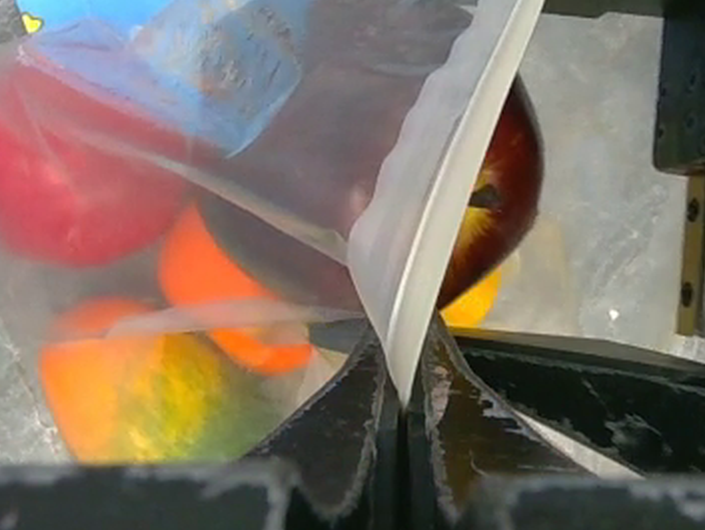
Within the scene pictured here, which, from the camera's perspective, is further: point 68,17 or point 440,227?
point 68,17

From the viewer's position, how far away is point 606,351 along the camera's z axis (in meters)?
0.151

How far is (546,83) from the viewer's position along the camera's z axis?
36.6 centimetres

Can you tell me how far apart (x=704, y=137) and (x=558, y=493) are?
147mm

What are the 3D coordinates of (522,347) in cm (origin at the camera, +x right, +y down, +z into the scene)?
(3.2, 1.5, 14.7)

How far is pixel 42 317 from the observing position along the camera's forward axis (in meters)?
0.327

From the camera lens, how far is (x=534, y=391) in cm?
14.0

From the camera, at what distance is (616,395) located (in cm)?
12.9

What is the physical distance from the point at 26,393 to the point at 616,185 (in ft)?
0.920

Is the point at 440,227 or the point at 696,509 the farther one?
the point at 440,227

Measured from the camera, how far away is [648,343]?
0.377m

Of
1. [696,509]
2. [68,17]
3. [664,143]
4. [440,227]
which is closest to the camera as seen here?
[696,509]

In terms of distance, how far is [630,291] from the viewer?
37.6 centimetres

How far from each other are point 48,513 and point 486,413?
2.53 inches

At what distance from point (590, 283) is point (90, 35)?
251mm

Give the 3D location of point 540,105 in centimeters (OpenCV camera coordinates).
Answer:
(9.0, -7.7, 36.5)

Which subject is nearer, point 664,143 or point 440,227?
point 440,227

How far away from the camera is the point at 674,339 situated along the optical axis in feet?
1.242

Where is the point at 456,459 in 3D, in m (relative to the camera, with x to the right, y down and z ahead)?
(0.010, 0.019, 0.079)

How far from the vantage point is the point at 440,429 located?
8.7 cm

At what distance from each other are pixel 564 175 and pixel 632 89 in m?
0.057

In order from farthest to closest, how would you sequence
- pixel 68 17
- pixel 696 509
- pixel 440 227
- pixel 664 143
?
pixel 68 17
pixel 664 143
pixel 440 227
pixel 696 509

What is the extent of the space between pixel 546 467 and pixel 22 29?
0.319 m
